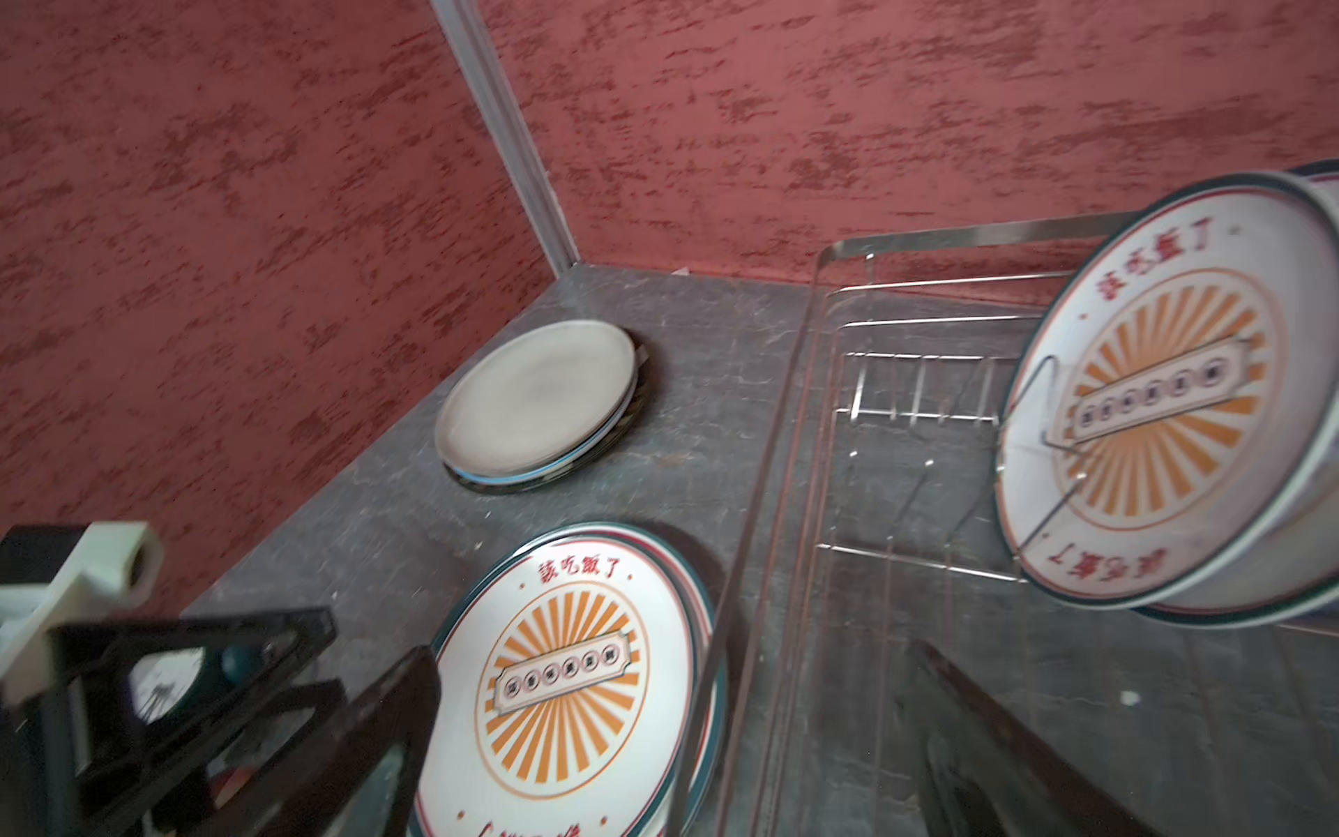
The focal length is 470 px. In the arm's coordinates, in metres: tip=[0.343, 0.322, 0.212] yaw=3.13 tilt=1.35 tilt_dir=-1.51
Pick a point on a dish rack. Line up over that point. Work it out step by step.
Dish rack: at (1192, 719)
Going straight down, the gripper lands: below the picture
Offset right in the picture ≈ 0.188 m
Offset up in the picture ≈ 0.034 m
Picture right, in the arm's axes = (cos(yaw), sin(yaw)) = (cos(3.13), sin(3.13)) = (-1.000, 0.012)
Picture up, in the arm's axes = (-sin(yaw), cos(yaw)) = (-0.012, -1.000)
Move = offset right * picture right + offset up * picture up = 0.188 * (-1.000, 0.012) + 0.034 * (-0.012, -1.000) = (-0.188, -0.032) m
Target = tip + move = (0.343, 0.322) + (-0.188, -0.032) = (0.155, 0.290) m
Length of the move = sqrt((-0.188)^2 + (-0.032)^2) = 0.191 m
Lined up before moving (within 0.02 m)? 0.191 >= 0.02, so no
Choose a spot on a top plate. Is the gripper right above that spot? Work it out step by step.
Top plate: at (541, 393)
Going straight down, the gripper lands: below the picture
Offset right in the picture ≈ -0.172 m
Offset up in the picture ≈ 0.340 m
Picture right, in the arm's axes = (cos(yaw), sin(yaw)) = (cos(3.13), sin(3.13)) = (-1.000, 0.012)
Picture up, in the arm's axes = (-sin(yaw), cos(yaw)) = (-0.012, -1.000)
Move = offset right * picture right + offset up * picture up = -0.172 * (-1.000, 0.012) + 0.340 * (-0.012, -1.000) = (0.168, -0.342) m
Target = tip + move = (0.343, 0.322) + (0.168, -0.342) = (0.511, -0.020) m
Length of the move = sqrt(0.168^2 + (-0.342)^2) = 0.381 m
Lined up (within 0.02 m)? 0.381 >= 0.02, so no
